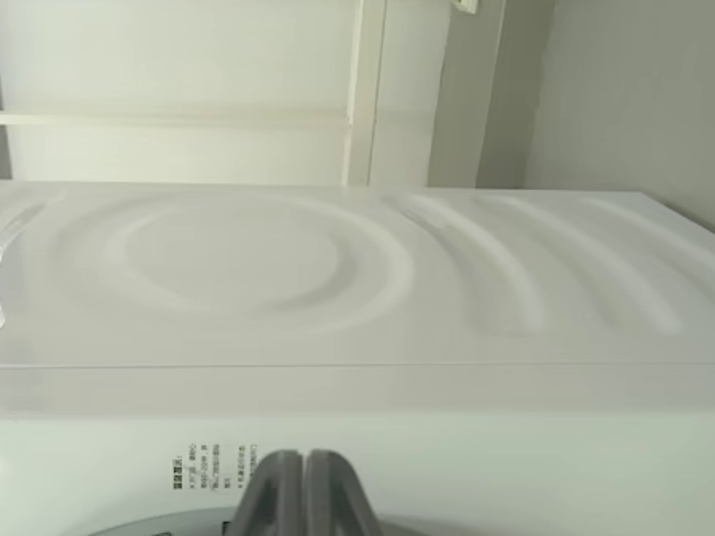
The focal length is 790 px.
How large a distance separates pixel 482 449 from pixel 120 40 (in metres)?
1.091

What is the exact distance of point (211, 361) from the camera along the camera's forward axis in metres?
0.454

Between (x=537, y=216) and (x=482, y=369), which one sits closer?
(x=482, y=369)

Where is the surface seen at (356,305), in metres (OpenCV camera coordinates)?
(-0.003, 0.026, 0.551)

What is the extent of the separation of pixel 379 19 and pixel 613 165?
473 millimetres

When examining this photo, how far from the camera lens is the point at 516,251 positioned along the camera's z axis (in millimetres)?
685

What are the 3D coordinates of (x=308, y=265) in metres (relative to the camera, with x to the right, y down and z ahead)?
(-0.041, -0.001, 0.619)

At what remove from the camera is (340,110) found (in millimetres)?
1398

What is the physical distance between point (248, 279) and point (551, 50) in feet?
2.514

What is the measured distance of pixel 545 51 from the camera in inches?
46.89

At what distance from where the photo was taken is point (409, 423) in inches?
16.64

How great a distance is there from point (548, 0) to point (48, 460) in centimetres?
99.2

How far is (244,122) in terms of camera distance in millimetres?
1377

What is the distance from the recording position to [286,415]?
0.409m

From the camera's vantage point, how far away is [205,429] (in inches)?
15.86

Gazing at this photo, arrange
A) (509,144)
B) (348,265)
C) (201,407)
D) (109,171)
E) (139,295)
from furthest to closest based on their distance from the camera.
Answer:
(109,171) > (509,144) > (348,265) > (139,295) > (201,407)

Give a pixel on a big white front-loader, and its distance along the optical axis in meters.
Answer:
[476,410], 0.429 meters
